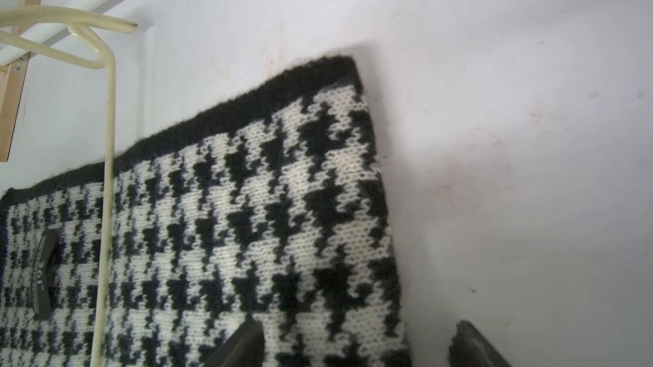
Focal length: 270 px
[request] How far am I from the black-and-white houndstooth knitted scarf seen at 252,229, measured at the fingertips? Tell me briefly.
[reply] Straight-line range from the fingertips to the black-and-white houndstooth knitted scarf seen at 252,229: 2.2in.
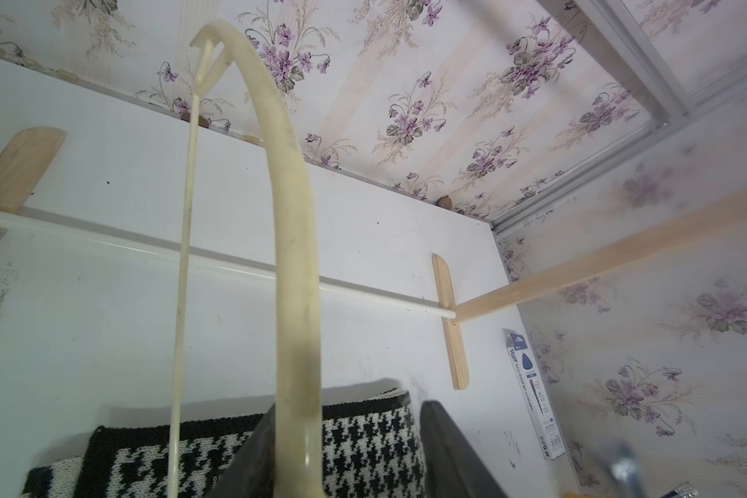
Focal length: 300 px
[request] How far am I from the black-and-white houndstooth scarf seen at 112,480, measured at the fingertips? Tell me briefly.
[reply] Straight-line range from the fingertips to the black-and-white houndstooth scarf seen at 112,480: 10.4in.
